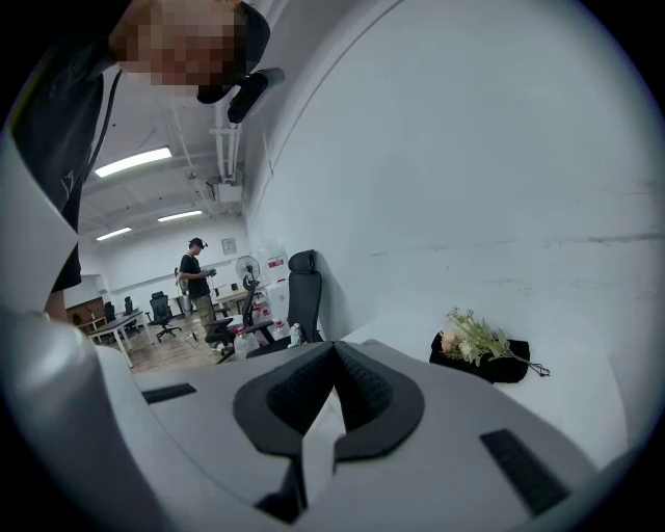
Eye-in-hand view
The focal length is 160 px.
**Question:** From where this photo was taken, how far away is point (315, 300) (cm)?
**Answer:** About 99.3 cm.

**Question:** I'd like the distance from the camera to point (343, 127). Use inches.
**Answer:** Depth: 24.7 in.

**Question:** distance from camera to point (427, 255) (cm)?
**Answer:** The depth is 48.8 cm.

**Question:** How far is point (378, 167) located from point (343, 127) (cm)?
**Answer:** roughly 32.9 cm

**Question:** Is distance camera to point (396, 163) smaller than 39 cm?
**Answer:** nope

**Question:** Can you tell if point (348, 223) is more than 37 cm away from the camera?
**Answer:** yep

